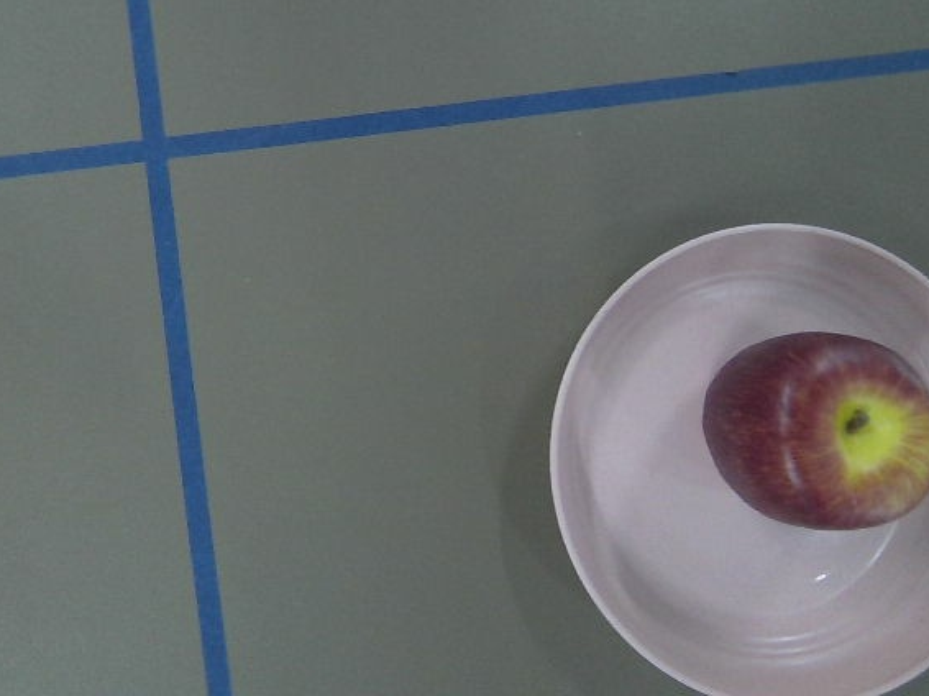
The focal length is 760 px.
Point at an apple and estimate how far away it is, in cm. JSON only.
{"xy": [816, 417], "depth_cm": 27.6}
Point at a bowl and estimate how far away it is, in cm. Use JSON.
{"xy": [744, 604], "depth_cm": 33.1}
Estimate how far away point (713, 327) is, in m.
0.339
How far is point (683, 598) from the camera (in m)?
0.330
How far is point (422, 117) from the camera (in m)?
0.351
